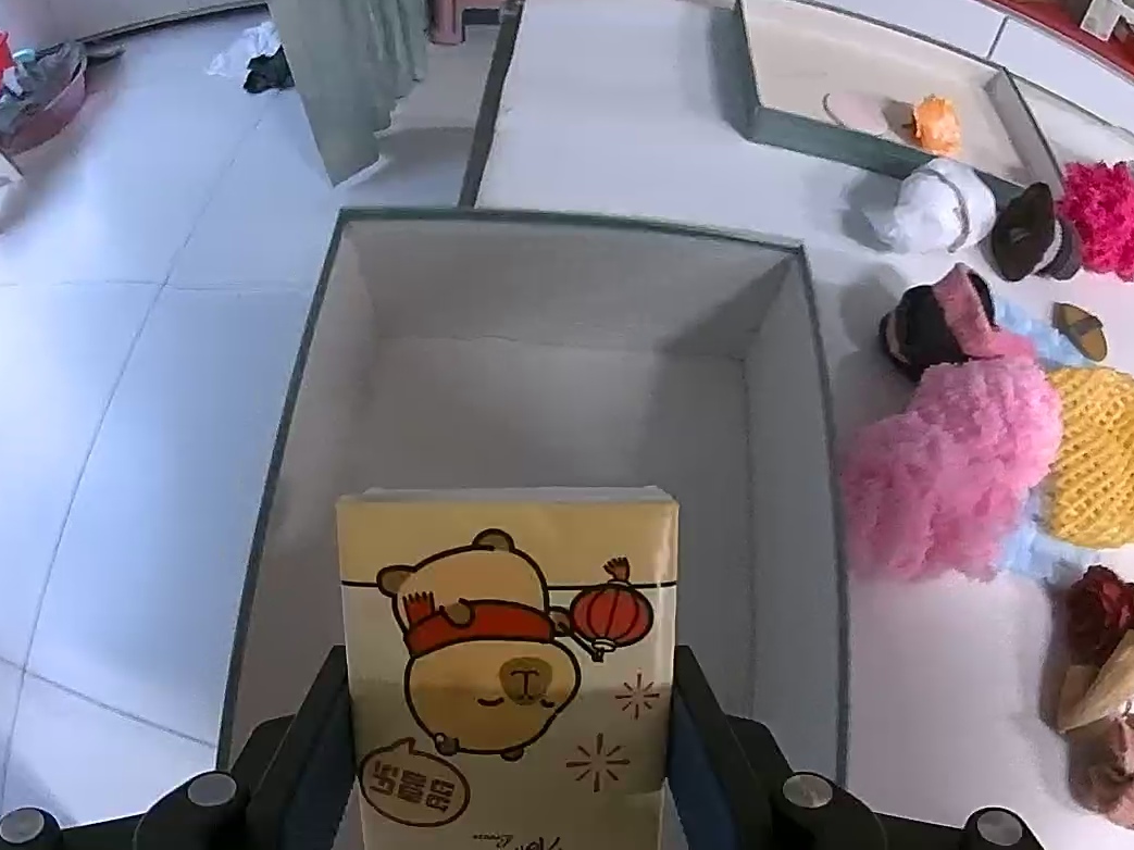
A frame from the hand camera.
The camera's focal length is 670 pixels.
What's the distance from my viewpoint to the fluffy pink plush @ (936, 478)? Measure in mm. Approximately 239 millimeters.
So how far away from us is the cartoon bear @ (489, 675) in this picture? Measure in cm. About 9.4 centimeters from the camera.
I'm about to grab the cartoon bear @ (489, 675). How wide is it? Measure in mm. It measures about 24 millimeters.
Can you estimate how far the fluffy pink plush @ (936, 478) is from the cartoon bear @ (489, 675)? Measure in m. It's about 0.232 meters.
